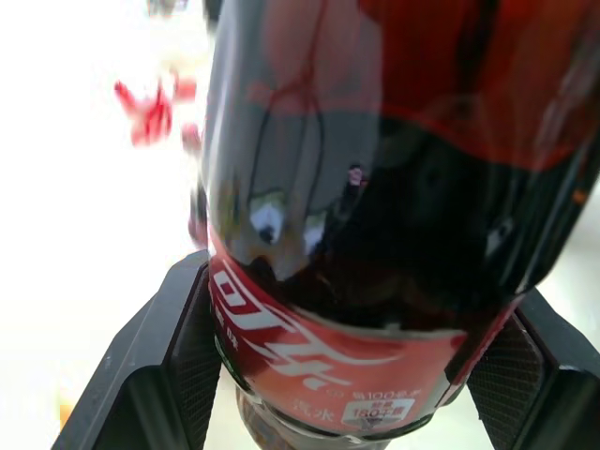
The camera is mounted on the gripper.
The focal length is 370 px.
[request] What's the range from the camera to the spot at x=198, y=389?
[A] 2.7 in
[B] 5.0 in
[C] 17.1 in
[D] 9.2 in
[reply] A
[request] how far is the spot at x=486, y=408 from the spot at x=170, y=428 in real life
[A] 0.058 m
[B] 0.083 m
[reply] A
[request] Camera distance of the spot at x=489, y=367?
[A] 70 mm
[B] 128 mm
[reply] A
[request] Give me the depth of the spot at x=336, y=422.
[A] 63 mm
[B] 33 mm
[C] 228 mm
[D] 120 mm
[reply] A
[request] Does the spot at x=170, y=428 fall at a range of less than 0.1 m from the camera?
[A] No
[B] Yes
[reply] B
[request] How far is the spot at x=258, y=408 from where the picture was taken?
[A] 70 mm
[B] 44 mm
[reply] A
